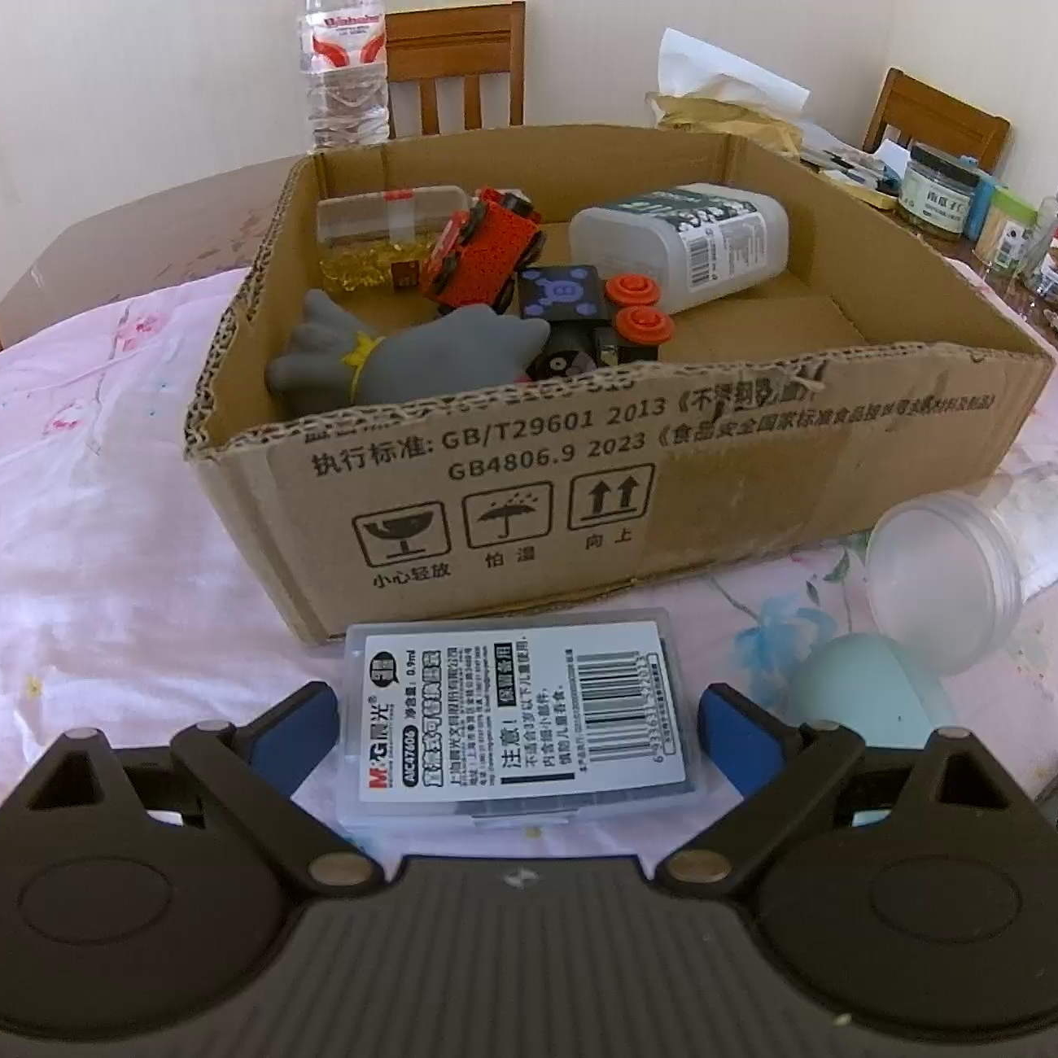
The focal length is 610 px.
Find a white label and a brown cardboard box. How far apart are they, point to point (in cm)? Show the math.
White label: at (492, 714), depth ≈ 13.7 cm
Brown cardboard box: at (836, 391), depth ≈ 12.6 cm
Offset in the image plane ≈ 11.1 cm
Depth offset = 13.7 - 12.6 = 1.1 cm
Straight-line distance = sqrt(offset in the image plane^2 + depth offset^2) = sqrt(11.1^2 + 1.1^2) = 11.2 cm
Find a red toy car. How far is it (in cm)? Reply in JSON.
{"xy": [487, 240], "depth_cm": 19.4}
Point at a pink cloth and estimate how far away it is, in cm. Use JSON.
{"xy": [59, 574], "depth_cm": 17.2}
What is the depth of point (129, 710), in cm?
14.5
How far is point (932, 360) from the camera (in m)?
0.12
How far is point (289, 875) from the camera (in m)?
0.06
